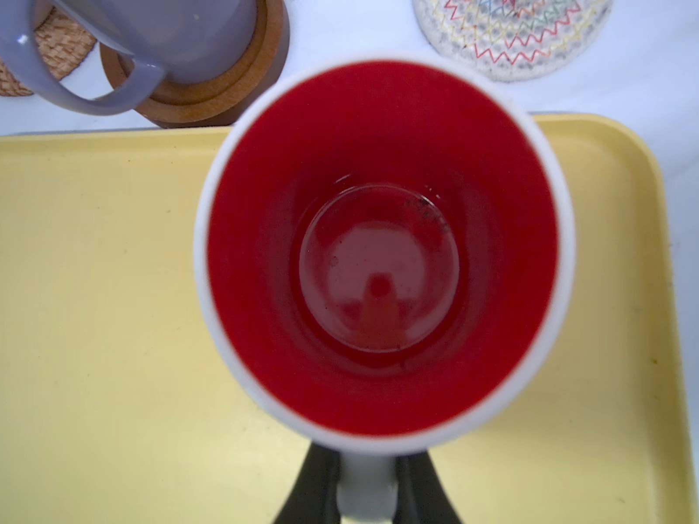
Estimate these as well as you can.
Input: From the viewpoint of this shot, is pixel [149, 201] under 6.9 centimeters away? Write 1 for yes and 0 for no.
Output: 0
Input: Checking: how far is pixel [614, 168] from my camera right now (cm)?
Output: Roughly 13.7 centimeters.
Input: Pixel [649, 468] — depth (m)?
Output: Estimated at 0.129 meters.
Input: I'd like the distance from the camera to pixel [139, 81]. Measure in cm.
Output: It's 14.0 centimeters away.
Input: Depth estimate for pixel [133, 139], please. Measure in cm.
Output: Roughly 16.4 centimeters.
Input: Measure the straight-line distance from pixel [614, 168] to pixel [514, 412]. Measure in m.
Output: Estimated: 0.122 meters.
